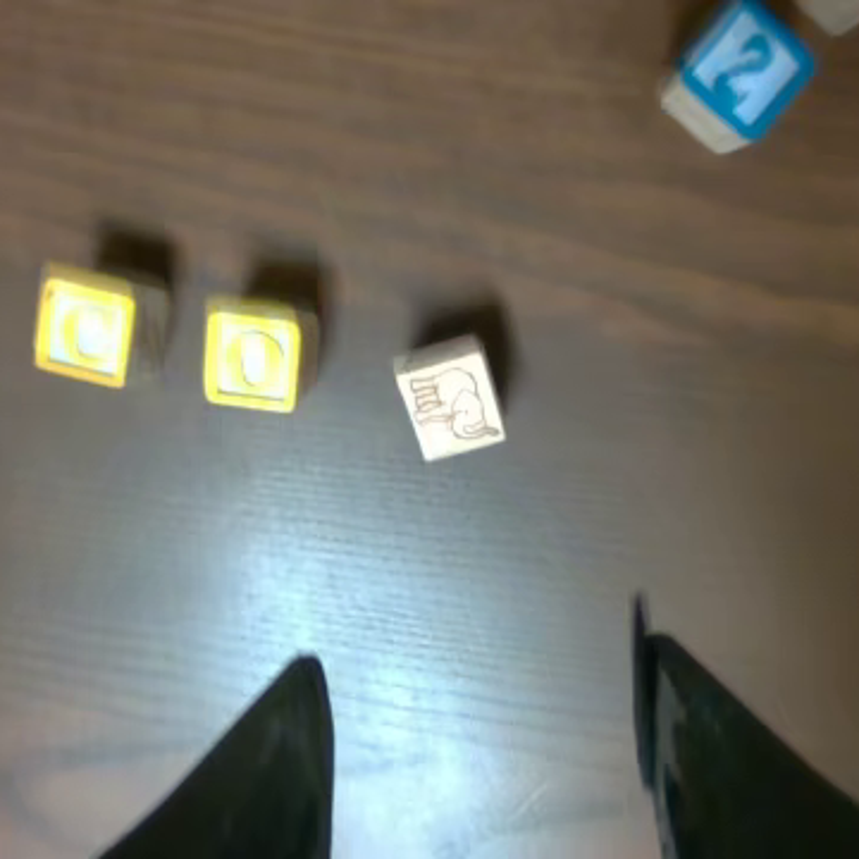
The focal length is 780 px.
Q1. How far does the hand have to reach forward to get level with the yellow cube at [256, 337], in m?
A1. 0.165 metres

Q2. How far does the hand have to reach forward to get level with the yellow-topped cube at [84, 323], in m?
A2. 0.167 metres

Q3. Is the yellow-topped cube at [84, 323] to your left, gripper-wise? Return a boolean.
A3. True

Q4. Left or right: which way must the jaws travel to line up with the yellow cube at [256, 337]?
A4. Left

